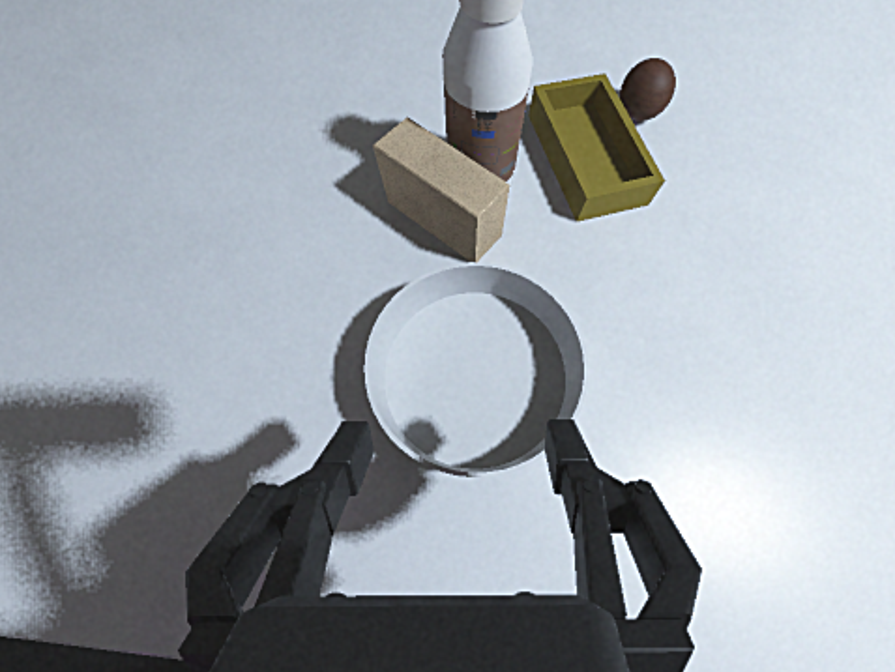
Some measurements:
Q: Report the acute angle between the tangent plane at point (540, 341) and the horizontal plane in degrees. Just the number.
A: 1
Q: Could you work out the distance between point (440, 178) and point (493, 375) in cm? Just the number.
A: 11.8
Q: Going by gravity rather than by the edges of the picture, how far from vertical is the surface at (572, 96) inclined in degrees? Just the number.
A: 2
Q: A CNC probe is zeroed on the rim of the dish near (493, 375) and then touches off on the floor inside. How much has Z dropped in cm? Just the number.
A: 2.9
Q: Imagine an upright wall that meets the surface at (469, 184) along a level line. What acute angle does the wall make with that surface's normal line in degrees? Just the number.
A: 0
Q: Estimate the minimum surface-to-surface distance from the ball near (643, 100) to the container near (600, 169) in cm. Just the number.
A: 0.9
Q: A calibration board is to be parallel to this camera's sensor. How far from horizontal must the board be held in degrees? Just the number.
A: 21
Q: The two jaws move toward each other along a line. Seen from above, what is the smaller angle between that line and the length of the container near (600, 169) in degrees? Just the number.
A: 73
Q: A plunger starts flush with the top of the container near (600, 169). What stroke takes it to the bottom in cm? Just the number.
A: 1.8
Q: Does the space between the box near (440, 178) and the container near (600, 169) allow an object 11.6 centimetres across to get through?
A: no
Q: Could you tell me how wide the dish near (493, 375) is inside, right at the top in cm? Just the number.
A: 11.3
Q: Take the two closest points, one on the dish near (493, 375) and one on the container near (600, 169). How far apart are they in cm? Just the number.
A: 7.8
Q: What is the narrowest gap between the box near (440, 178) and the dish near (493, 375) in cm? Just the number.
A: 1.9
